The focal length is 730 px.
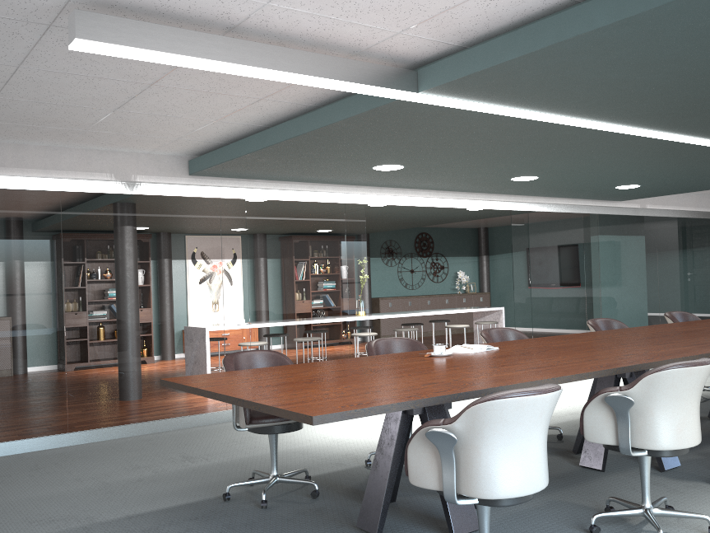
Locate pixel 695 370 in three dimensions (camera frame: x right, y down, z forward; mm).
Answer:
(1365, 415, 2890)

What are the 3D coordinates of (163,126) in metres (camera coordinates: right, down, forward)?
(-1.26, -0.92, 4.82)

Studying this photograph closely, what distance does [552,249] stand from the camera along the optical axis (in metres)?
8.57

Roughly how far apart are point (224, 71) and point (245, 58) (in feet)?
0.35

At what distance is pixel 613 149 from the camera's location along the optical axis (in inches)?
209

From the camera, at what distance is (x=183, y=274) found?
597 centimetres

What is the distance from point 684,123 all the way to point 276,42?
269cm

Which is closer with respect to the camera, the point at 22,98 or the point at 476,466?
the point at 476,466

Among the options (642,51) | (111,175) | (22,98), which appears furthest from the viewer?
(111,175)

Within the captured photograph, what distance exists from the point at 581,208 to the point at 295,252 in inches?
160

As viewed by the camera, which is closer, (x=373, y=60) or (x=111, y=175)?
(x=373, y=60)

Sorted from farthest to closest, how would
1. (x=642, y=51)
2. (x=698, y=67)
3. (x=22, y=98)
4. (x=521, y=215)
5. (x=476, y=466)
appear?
1. (x=521, y=215)
2. (x=22, y=98)
3. (x=698, y=67)
4. (x=642, y=51)
5. (x=476, y=466)

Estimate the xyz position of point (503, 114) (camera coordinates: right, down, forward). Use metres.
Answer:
(0.82, -0.83, 4.01)

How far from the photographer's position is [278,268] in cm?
647

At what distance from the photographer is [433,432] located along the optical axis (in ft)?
7.95

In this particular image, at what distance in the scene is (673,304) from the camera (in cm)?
997

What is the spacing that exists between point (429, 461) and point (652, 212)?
325 inches

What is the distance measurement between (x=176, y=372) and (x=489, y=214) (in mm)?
5879

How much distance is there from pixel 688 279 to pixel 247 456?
7.70 metres

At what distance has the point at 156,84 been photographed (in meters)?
3.83

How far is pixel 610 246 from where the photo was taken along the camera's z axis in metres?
9.21

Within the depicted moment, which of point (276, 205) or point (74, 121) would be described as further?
point (276, 205)

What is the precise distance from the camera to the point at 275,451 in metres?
3.91
